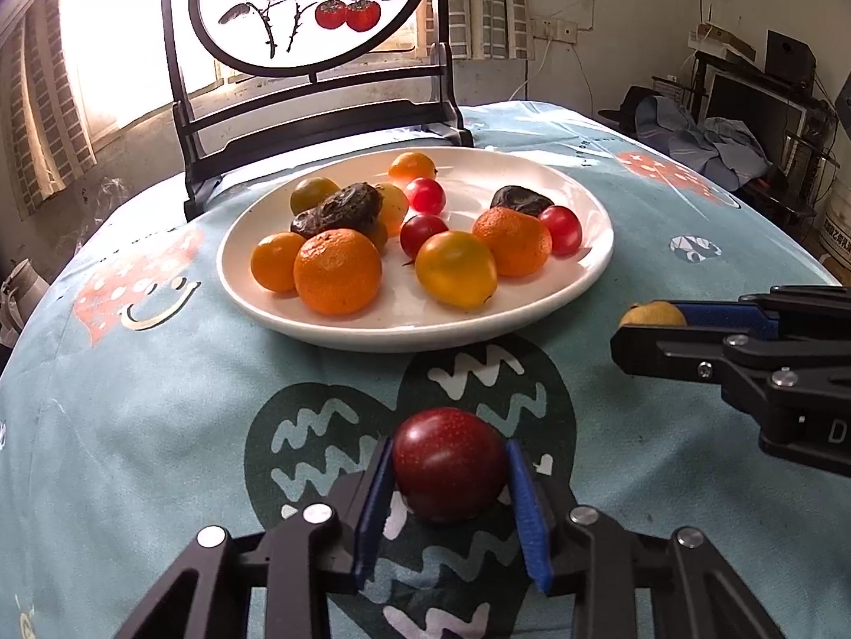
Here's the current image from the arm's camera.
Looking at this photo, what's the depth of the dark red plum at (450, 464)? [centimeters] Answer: Somewhere near 10.0 cm.
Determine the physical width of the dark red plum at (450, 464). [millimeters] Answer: I'd say 34 mm.
